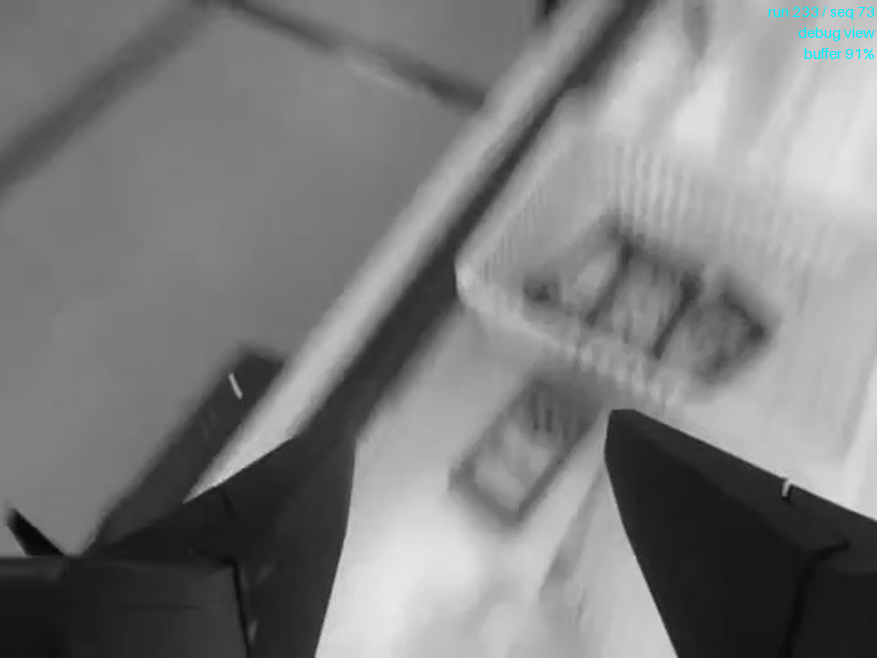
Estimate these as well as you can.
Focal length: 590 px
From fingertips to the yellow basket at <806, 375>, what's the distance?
approx. 20.3 cm

